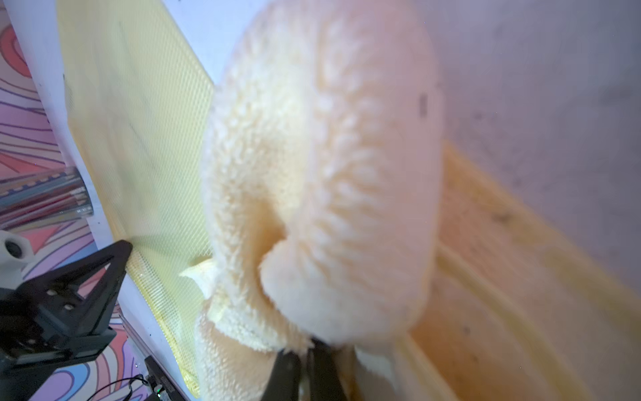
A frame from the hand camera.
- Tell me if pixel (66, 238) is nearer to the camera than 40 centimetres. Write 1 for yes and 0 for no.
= 0
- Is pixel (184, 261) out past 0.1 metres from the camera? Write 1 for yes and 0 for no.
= 1
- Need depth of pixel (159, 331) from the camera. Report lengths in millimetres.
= 319
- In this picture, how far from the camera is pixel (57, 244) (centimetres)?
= 47.9
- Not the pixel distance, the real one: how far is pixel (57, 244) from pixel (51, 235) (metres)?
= 0.020
